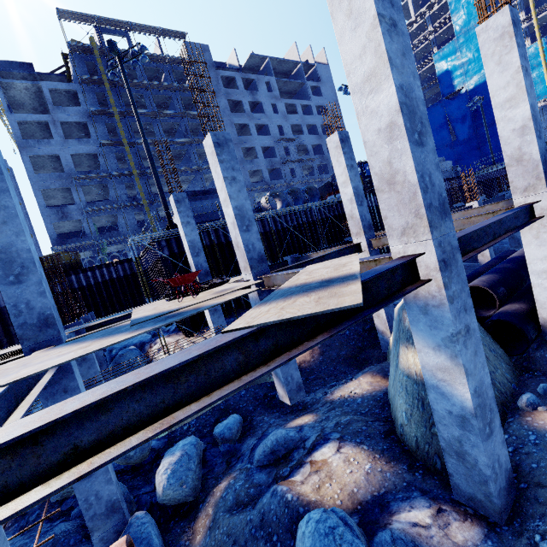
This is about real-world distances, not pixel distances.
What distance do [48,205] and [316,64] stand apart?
56.2 meters

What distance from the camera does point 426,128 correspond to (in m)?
3.56

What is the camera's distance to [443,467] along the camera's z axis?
4.88m

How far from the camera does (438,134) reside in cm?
5344

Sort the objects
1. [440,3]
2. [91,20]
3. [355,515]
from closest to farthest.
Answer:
[355,515] < [91,20] < [440,3]

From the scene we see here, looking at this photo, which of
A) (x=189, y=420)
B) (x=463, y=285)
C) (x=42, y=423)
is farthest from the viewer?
(x=189, y=420)

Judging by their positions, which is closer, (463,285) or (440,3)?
(463,285)

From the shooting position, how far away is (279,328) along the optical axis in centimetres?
246

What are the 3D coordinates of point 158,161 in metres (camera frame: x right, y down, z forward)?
(-18.39, -17.84, 43.75)

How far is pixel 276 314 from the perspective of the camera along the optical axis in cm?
237

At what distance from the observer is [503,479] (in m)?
3.83

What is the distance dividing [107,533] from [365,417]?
6.04 metres

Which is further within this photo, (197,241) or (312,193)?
(312,193)

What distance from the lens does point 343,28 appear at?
11.8ft

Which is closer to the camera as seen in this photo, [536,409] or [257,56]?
[536,409]

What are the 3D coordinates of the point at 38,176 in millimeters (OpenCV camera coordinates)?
(-27281, -11239, 31688)

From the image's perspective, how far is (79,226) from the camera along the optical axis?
37.8 m

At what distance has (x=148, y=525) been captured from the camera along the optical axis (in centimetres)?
555

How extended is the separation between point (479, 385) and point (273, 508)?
3.93 metres

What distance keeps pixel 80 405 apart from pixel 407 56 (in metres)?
4.89

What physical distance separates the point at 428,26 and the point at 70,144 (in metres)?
64.5

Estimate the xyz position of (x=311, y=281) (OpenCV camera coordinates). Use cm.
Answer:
(51, 11, 369)

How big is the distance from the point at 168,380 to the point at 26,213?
82.4m
